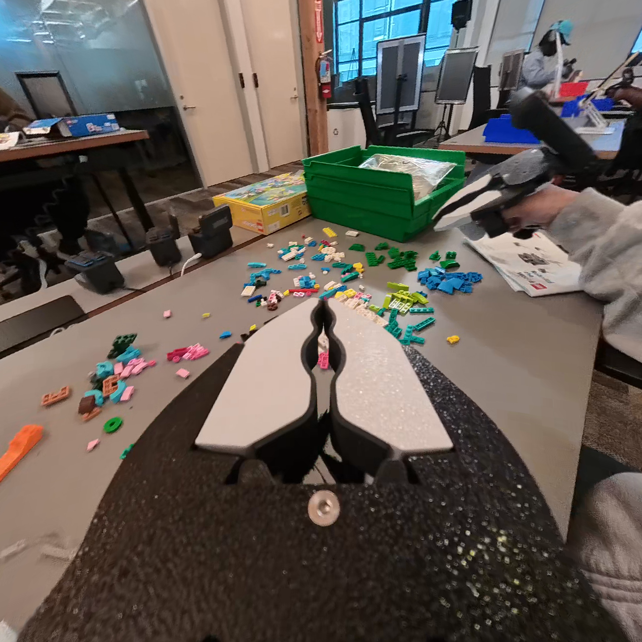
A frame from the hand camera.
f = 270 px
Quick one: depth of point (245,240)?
606 millimeters
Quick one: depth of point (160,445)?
64 millimeters
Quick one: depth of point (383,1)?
4385 millimeters
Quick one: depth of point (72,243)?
1648 millimeters
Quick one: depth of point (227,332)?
362 millimeters
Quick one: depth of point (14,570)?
190 millimeters
